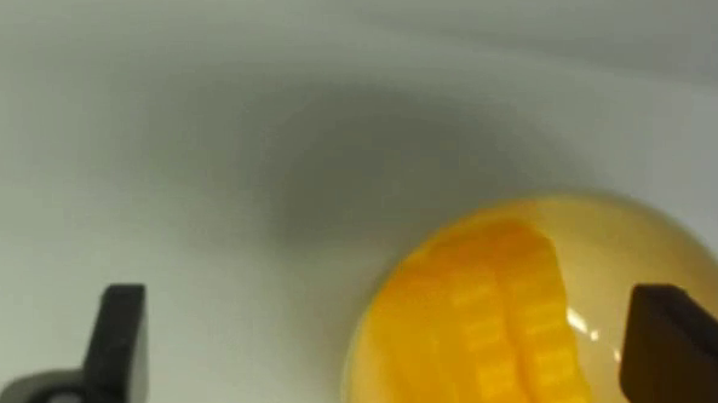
Work out how far the translucent yellow bowl at (613,237) is from the camera's viewpoint. I need it in millimeters. Reply in plain English.
Answer:
It's about 200 millimeters away.
In this photo, does point (587,49) lie less than 100 millimeters from the point the shot was taken from? (yes/no)
Answer:
no
From this vantage point, how far off is point (494,370) in millimeters? Reply in plain English.
Answer:
Around 193 millimeters.
point (87,395) or point (136,176) nearer to camera
Reply in plain English.
Answer:
Point (87,395), by the look of it.
